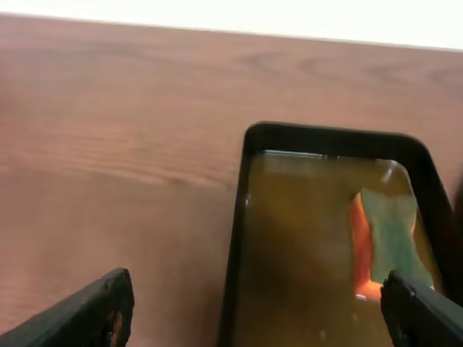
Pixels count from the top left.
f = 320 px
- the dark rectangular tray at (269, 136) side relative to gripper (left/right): Right.
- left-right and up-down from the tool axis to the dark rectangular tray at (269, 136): 12 mm right, 38 mm down.
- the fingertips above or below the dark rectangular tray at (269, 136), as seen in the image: Below.
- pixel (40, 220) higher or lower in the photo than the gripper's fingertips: Higher.
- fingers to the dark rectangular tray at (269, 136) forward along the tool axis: 249 mm.
